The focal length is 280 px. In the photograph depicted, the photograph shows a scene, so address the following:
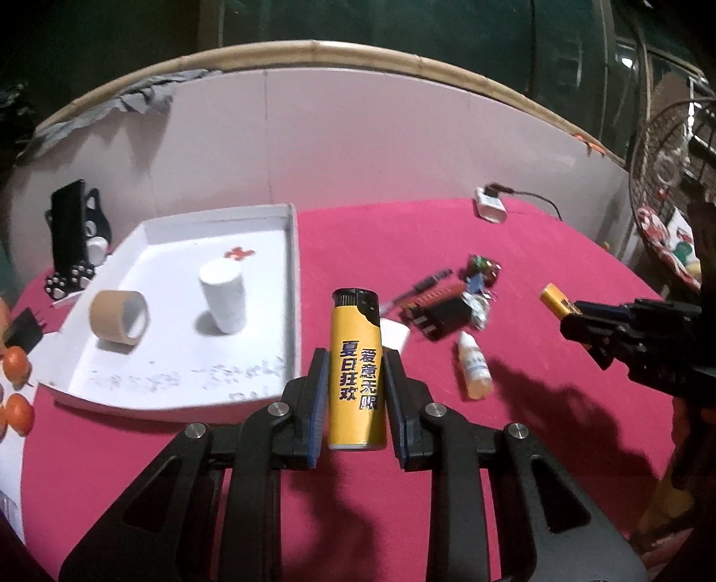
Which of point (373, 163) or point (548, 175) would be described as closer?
point (373, 163)

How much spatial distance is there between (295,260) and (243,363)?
0.355 feet

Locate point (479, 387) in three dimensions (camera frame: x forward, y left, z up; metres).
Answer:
(0.181, -0.093, -0.070)

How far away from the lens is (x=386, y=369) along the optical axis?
104mm

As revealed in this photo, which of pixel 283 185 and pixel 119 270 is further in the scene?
pixel 283 185

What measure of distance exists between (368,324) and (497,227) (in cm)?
43.4

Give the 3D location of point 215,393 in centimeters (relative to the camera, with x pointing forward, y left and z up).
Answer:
(17.8, 10.4, -7.6)

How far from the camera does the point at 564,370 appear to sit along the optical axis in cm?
19.9

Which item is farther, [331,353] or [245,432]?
[331,353]

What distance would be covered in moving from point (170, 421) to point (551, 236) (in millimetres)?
643

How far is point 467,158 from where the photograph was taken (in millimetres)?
501

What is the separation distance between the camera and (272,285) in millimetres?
285

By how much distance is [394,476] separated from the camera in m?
0.142

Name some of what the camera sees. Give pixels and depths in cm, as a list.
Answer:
- white tray (178, 394): 17.1 cm

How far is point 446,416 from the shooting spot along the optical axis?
0.238 feet

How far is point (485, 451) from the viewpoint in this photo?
0.208ft

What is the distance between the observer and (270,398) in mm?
143

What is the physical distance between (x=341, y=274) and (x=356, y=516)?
0.239 m
